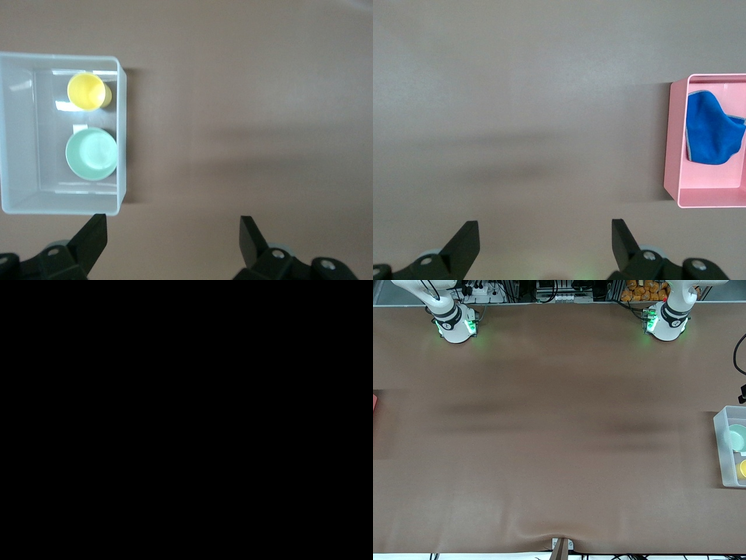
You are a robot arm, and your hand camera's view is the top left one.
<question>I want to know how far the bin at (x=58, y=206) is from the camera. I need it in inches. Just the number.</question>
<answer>19.4</answer>
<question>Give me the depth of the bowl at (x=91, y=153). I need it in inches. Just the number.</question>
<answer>21.7</answer>
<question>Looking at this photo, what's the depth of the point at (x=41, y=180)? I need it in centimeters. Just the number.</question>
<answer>55.6</answer>
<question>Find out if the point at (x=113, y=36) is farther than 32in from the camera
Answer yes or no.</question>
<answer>No.</answer>
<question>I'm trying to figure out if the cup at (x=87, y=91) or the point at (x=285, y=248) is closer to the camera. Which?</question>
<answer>cup at (x=87, y=91)</answer>
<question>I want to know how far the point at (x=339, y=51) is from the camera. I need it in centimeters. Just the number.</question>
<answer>55.0</answer>
